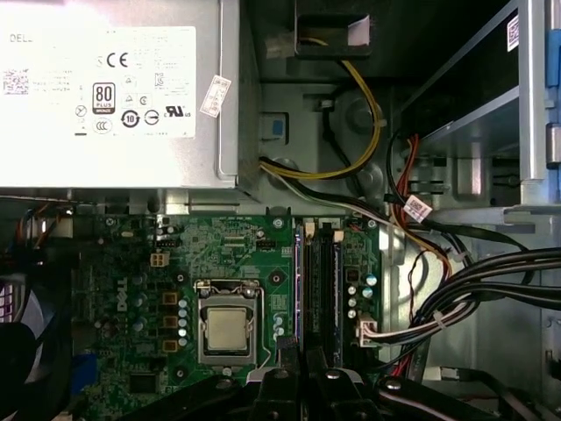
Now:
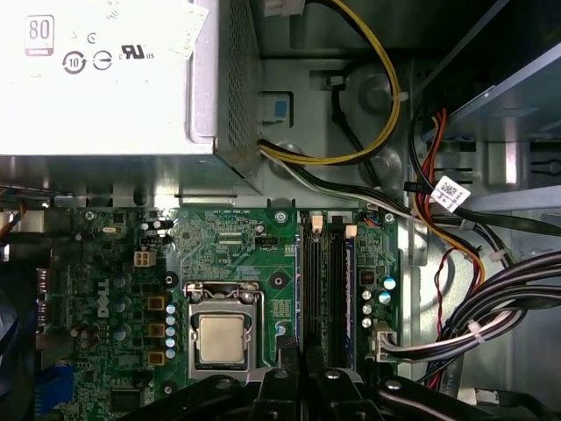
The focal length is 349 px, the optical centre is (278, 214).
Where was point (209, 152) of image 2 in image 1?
[232, 186]
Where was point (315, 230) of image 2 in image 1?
[307, 235]
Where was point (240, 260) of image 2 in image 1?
[243, 261]
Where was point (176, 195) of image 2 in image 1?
[186, 203]
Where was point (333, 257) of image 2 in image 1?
[323, 258]
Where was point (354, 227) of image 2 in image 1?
[341, 232]
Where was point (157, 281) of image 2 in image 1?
[169, 279]
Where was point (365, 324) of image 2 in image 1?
[350, 315]
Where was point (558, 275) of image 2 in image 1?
[503, 274]
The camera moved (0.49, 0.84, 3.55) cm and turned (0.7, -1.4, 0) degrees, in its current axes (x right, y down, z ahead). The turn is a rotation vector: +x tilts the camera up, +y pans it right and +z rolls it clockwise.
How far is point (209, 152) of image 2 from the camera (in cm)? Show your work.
Match in image 1: (232, 186)
Lens distortion: small
Corrected for the turn = (232, 186) rotated by (-0.7, 1.4, 0) degrees = (241, 190)
Parallax in y = 190 - 152 = 38 px
Pixels from centre = 190 - 214 = -24 px
Depth = (focal length * move down - pixels from centre * move ahead) / parallax = (349 * 0.84 - (-24) * 3.55) / 38 = (293.16 - (-85.2)) / 38 = 378.36 / 38 = 10.0 cm
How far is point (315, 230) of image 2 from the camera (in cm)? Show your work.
Match in image 1: (307, 235)
Lens distortion: small
Corrected for the turn = (307, 235) rotated by (-0.7, 1.4, 0) degrees = (316, 239)
Parallax in y = 239 - 230 = 9 px, too small to triangulate
Depth ~ 22.1 cm
